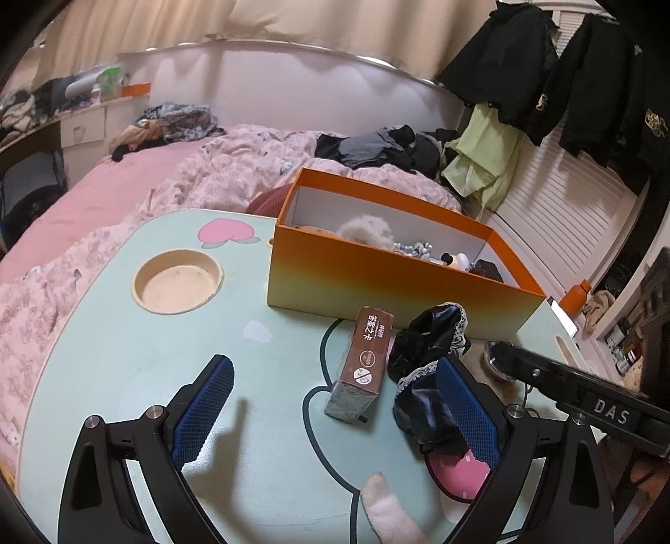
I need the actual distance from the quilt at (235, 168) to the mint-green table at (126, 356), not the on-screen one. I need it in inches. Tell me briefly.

About 24.1 in apart.

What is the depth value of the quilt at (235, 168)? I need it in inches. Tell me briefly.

It's 23.6 in away.

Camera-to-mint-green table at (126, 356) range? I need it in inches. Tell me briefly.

Roughly 4.7 in from the viewpoint.

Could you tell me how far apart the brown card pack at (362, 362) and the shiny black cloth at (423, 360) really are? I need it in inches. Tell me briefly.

Around 1.6 in, point to point.

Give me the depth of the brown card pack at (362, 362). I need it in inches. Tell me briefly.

Somewhere near 4.8 in.

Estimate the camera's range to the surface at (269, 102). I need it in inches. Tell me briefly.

I'd estimate 43.0 in.

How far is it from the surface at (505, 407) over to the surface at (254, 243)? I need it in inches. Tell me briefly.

Looks like 9.3 in.

